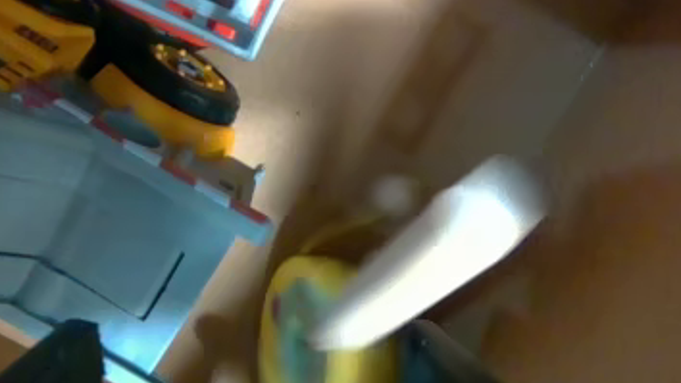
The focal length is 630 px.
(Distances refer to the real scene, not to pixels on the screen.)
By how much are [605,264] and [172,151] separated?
0.092 metres

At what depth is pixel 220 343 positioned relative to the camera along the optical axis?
0.629ft

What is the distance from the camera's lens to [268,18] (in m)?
0.097

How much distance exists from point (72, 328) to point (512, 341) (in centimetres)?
10.8

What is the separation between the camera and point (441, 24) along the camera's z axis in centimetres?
16.8

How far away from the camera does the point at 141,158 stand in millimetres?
108

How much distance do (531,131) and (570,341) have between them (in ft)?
0.202

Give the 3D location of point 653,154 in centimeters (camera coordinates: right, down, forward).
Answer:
(6.3, -0.8, 14.0)

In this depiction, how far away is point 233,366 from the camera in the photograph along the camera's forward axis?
7.64 inches

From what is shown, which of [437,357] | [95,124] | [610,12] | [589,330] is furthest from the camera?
[610,12]

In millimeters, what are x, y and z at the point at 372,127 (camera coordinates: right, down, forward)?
(8, -18, 176)

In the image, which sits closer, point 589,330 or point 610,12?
point 589,330

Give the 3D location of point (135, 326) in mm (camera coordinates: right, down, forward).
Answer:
(-40, 26, 118)

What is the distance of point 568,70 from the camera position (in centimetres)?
17.4

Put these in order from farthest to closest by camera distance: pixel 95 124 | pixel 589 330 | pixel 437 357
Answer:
pixel 589 330 → pixel 95 124 → pixel 437 357

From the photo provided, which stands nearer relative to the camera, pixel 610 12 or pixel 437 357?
pixel 437 357

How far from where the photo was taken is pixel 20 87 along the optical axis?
106 millimetres

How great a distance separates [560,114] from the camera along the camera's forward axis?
0.585 feet

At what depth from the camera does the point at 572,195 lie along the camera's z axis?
0.162 m

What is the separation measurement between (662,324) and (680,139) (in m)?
0.038

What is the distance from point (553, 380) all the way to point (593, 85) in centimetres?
7.6

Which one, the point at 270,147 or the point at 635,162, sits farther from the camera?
the point at 270,147

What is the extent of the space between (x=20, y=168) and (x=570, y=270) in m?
0.118
